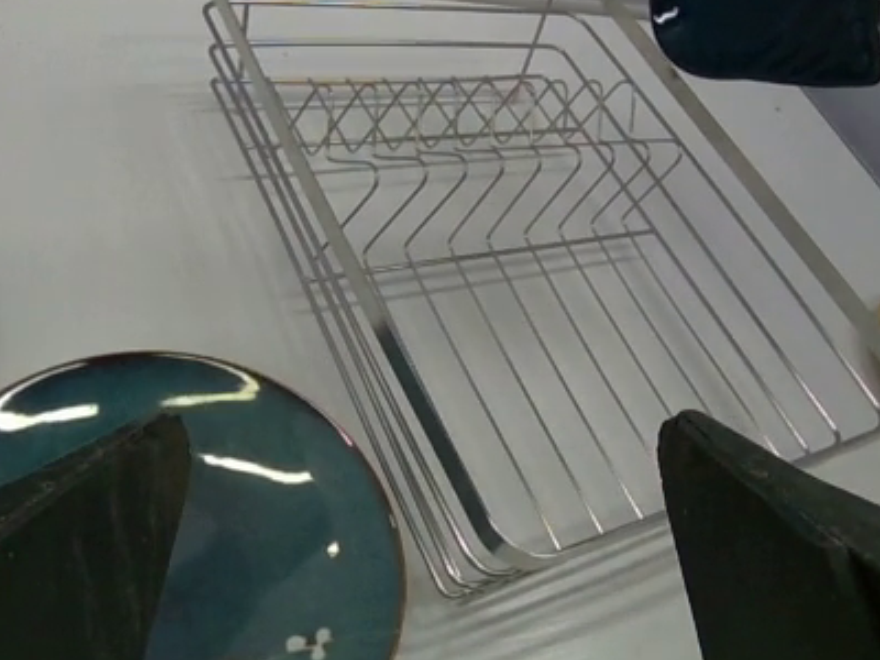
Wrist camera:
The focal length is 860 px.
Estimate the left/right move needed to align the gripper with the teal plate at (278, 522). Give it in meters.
left by 0.078
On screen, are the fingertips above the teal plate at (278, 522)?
yes
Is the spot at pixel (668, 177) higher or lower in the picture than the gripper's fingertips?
higher
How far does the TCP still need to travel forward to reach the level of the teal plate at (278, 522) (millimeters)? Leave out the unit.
105
